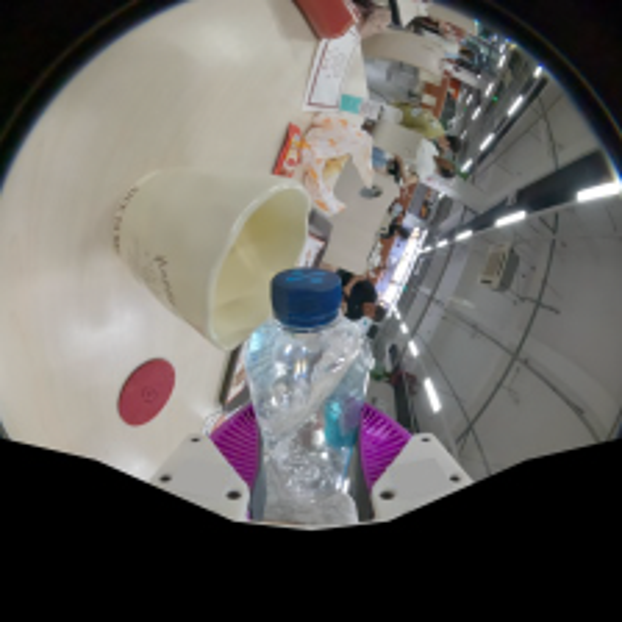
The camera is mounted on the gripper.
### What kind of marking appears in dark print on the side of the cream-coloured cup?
Writing

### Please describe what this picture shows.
A gripper with purple fingers holds a clear plastic bottle with a blue cap near a cream-coloured cup and a red disc on a pale table, with a busy indoor room in the background.

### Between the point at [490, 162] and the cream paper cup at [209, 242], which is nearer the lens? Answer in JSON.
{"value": "cream paper cup at [209, 242]"}

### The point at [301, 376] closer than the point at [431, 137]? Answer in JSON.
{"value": true}

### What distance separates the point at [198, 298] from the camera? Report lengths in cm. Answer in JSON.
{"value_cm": 8.4}

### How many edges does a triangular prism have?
Nine edges

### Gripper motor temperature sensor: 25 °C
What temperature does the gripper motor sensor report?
The gripper motor sensor reports a temperature of 25 °C.

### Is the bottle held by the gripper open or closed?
Closed with a cap

